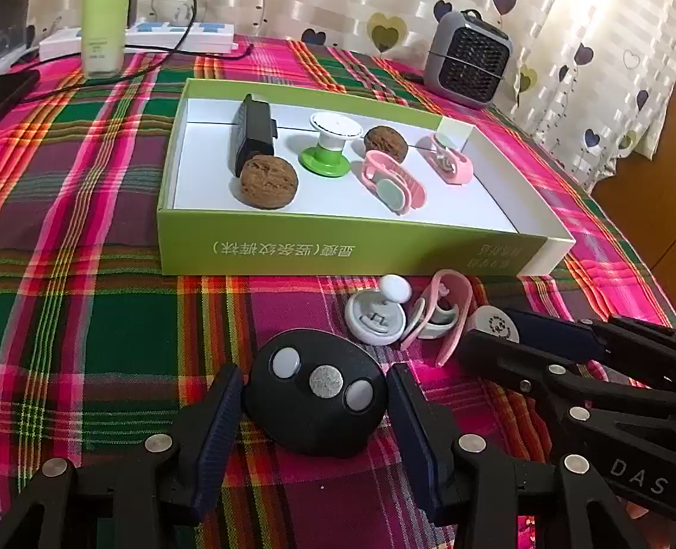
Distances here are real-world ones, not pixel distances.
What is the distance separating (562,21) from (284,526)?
0.890 m

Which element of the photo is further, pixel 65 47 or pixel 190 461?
pixel 65 47

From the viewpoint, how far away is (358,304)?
149 mm

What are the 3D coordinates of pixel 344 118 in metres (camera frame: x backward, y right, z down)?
(-0.220, 0.005, -0.100)

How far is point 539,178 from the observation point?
1.214ft

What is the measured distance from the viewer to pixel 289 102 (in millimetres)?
238

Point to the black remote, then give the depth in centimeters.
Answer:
[317, 399], 10.6 centimeters

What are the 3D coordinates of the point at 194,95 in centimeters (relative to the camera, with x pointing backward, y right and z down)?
(-21.3, -9.6, -12.3)

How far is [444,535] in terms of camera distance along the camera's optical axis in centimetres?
10.3

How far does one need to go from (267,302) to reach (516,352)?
104mm

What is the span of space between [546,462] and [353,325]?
11.3cm

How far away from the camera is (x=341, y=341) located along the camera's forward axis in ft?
0.393

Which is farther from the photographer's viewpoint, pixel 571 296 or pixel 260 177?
pixel 571 296

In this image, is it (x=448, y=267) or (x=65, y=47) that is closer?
(x=448, y=267)

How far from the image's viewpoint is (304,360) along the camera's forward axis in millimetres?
113

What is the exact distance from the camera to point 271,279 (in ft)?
0.518

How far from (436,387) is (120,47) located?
37.9 centimetres

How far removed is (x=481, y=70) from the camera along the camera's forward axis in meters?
0.429
